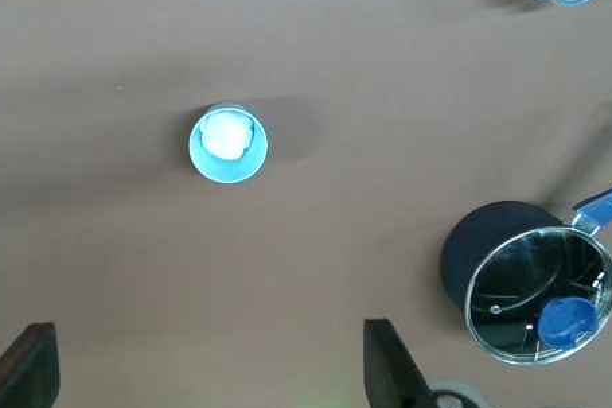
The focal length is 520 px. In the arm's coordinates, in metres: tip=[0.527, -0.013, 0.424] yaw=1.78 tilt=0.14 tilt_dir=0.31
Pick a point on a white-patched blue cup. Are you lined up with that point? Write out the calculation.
White-patched blue cup: at (226, 132)
Spot straight below the gripper: (227, 92)
Offset right in the picture ≈ -0.001 m
Offset up in the picture ≈ -0.042 m
Picture right, in the arm's axes = (cos(yaw), sin(yaw)) = (cos(1.78), sin(1.78)) = (-0.208, 0.978)
Picture up, in the arm's axes = (-sin(yaw), cos(yaw)) = (-0.978, -0.208)
Move = offset right × picture right + offset up × picture up = -0.001 × (-0.208, 0.978) + (-0.042) × (-0.978, -0.208) = (0.041, 0.008) m
Target = tip + move = (0.527, -0.013) + (0.041, 0.008) = (0.568, -0.005) m
Distance to move = √(0.041² + 0.008²) = 0.042 m
Lined up (within 0.02 m)? 0.042 ≥ 0.02, so no
